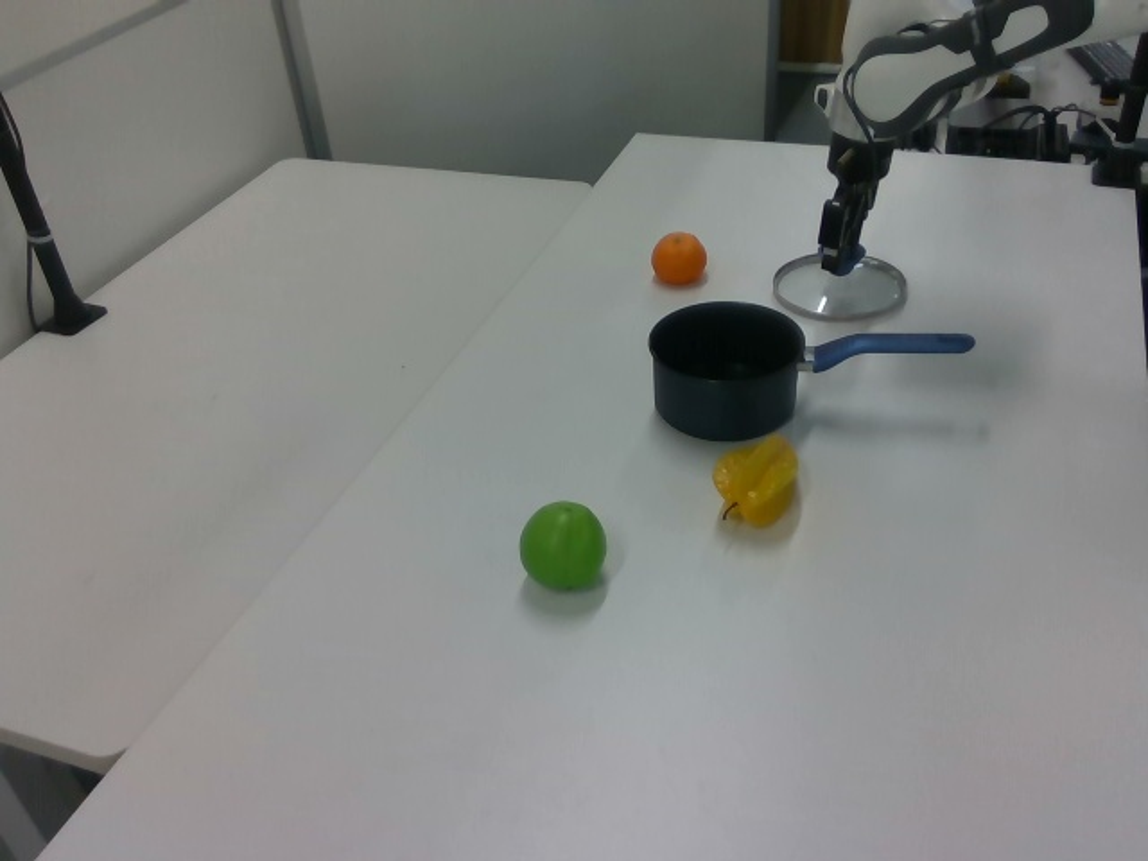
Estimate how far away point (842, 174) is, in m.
1.314
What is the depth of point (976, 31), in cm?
104.1
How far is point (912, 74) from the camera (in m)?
1.095
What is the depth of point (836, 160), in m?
1.312
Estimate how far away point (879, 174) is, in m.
1.308
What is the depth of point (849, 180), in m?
1.312
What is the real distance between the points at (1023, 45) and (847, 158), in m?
0.297
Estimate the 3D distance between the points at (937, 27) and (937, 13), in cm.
3.0
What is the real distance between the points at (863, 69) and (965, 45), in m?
0.110
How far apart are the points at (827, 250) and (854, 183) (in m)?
0.090
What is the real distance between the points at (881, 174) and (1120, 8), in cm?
36.2
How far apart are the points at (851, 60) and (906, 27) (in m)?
0.069
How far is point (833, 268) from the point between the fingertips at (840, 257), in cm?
4.8
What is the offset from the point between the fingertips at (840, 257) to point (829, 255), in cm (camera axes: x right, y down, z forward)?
-2.5, 0.5, -4.8
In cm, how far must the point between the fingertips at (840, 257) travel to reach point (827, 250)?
5.8
